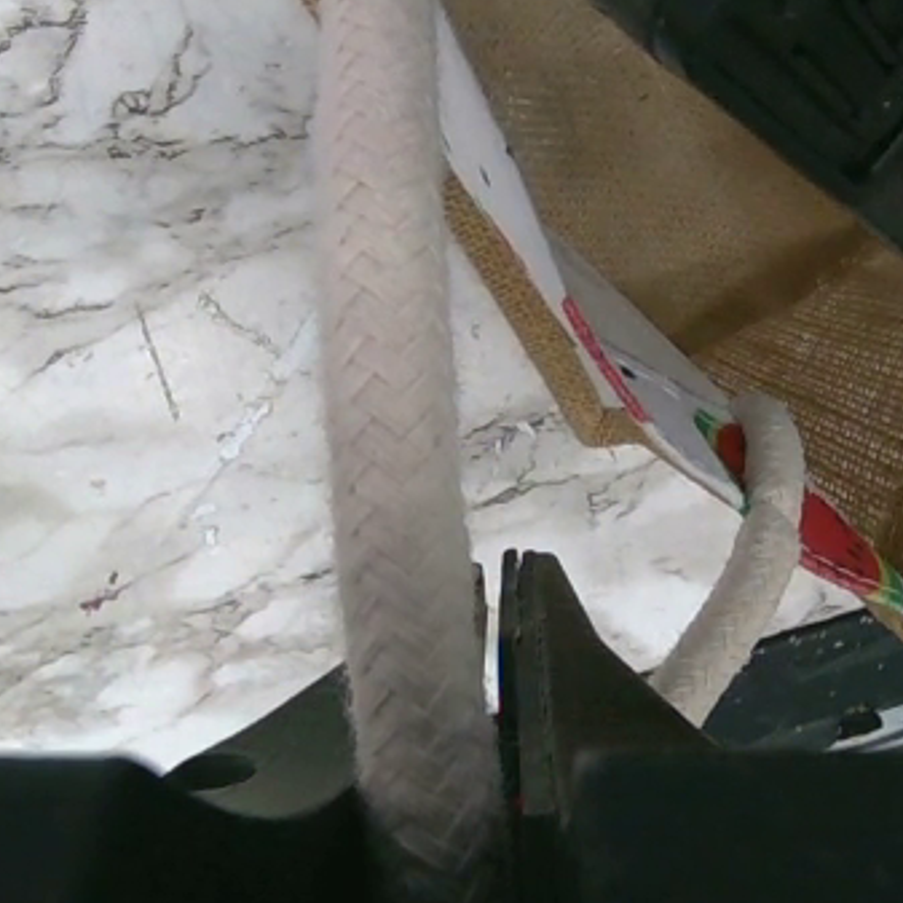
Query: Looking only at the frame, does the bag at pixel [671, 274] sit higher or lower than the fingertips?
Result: The bag at pixel [671, 274] is higher in the frame.
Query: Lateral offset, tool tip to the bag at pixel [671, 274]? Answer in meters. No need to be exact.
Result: The left/right displacement of the bag at pixel [671, 274] relative to the tool tip is 0.04 m right.
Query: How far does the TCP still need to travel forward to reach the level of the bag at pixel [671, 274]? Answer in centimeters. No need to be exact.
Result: To be level with the bag at pixel [671, 274], the gripper must still advance 15 cm.
